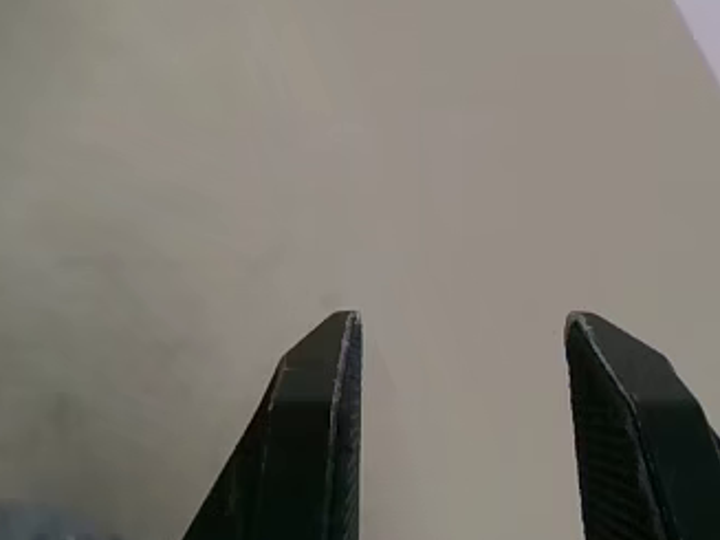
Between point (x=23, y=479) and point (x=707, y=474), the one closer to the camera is point (x=707, y=474).
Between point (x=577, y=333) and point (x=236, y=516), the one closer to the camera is point (x=236, y=516).
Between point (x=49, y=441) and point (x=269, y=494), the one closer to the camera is point (x=269, y=494).
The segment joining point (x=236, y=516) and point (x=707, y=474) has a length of 0.04m.
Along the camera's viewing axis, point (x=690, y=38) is 0.54m out.
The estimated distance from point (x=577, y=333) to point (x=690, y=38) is 0.50m.
